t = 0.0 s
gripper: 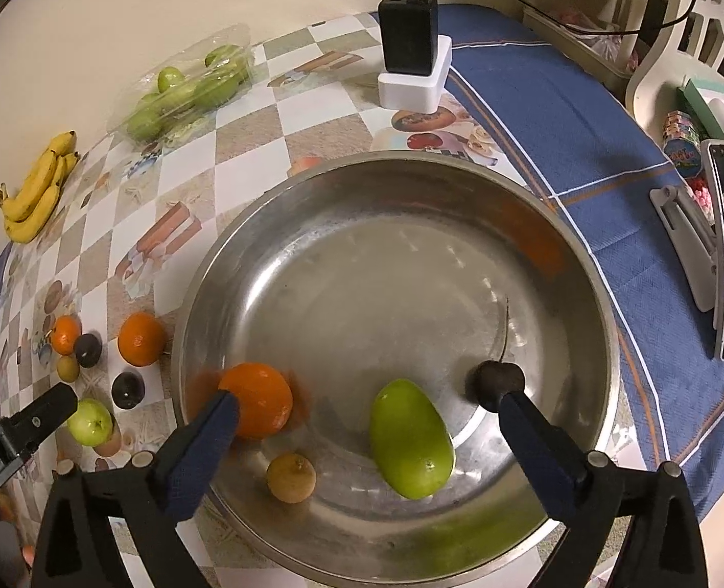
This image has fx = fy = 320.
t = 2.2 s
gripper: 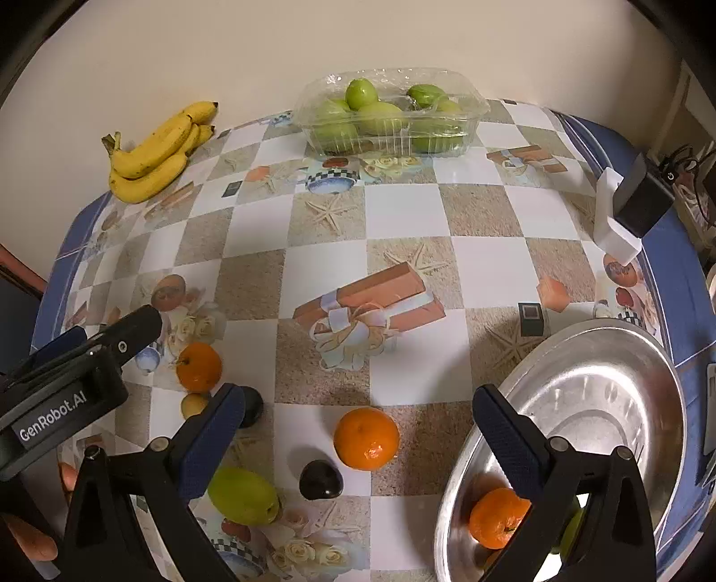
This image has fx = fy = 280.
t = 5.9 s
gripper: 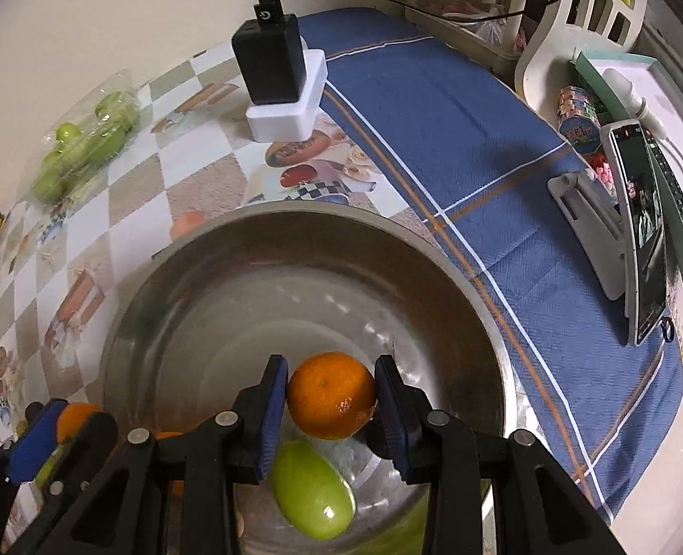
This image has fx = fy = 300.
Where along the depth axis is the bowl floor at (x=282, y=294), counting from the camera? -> 17.2 centimeters
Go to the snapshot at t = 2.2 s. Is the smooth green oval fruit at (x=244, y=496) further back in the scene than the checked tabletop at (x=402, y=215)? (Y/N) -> N
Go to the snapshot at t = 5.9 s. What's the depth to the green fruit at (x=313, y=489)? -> 10.8 centimeters
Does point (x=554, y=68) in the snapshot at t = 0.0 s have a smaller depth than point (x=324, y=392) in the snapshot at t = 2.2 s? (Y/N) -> N
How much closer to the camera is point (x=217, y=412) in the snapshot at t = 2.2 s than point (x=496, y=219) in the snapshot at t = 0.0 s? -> 8.5 centimeters
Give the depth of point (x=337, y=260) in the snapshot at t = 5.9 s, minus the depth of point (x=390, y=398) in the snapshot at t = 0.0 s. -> 3.8 centimeters
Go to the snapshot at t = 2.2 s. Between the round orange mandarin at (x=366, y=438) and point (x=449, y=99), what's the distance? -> 33.6 centimeters
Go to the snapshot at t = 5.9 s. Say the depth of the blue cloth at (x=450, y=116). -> 22.1 centimeters
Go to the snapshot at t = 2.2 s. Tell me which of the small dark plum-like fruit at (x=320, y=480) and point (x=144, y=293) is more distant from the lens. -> Point (x=144, y=293)
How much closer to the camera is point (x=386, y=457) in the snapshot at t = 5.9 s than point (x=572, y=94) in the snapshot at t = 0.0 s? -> 9.4 centimeters
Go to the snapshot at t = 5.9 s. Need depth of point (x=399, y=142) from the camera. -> 21.1 centimeters
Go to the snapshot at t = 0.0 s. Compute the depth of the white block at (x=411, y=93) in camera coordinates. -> 21.0 centimeters
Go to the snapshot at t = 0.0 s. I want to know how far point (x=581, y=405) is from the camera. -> 12.2 centimeters
